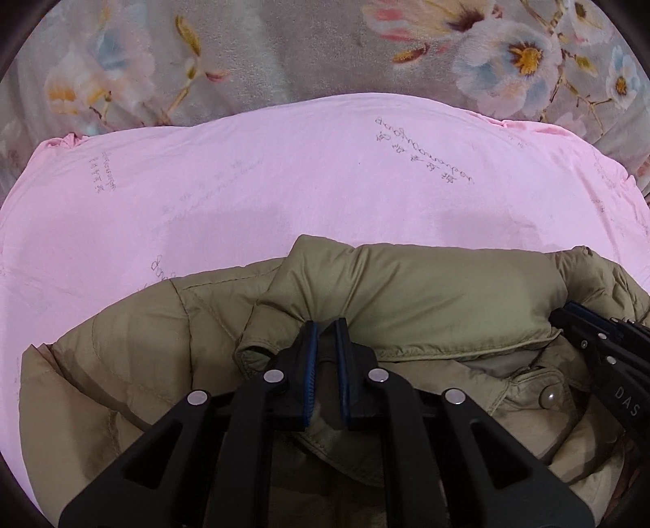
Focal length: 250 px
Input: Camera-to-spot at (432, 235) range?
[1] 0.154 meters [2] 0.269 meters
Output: 1
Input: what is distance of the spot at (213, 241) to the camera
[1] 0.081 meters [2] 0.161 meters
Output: 2
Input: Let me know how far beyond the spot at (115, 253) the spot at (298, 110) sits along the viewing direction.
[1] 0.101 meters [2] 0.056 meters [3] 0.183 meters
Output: 1
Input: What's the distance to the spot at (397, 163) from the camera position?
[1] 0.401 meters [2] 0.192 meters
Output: 2
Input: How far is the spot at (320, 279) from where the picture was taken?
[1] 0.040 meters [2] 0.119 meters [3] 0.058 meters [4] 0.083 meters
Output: 2
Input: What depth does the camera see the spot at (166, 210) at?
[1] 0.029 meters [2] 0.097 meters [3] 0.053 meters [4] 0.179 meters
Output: 4
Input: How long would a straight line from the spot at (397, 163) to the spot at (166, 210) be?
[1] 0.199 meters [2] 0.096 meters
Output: 1
